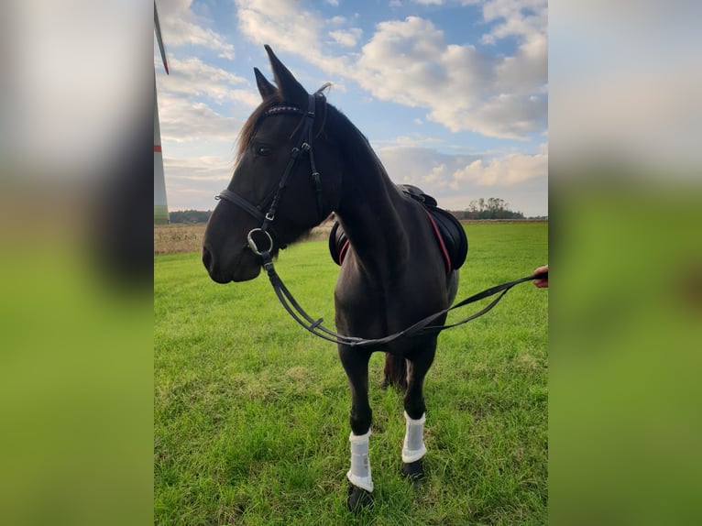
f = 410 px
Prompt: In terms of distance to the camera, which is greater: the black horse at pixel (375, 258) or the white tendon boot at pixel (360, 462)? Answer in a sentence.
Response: Checking the black horse at pixel (375, 258) against the white tendon boot at pixel (360, 462), the farther from the camera turns out to be the white tendon boot.

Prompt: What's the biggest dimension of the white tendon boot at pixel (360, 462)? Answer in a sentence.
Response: Along its longest axis, the white tendon boot at pixel (360, 462) measures 26.2 cm.

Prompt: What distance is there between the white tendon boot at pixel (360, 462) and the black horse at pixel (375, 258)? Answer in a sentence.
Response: The segment joining the white tendon boot at pixel (360, 462) and the black horse at pixel (375, 258) has a length of 103.5 cm.

